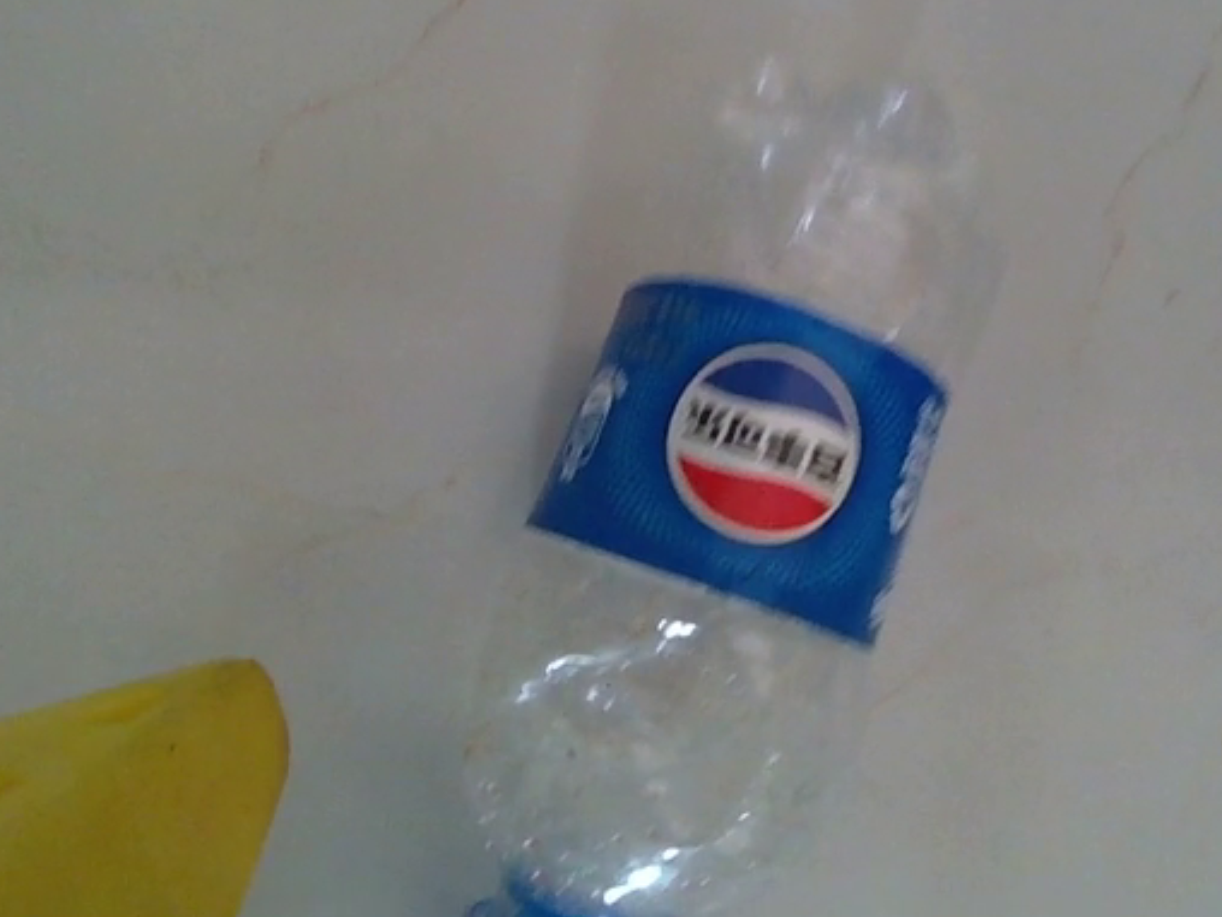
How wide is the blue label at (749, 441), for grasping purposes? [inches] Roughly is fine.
2 in

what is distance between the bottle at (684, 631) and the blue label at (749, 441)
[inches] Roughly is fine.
1 in

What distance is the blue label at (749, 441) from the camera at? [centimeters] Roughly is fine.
13 cm

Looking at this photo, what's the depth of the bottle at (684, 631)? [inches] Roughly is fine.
5 in

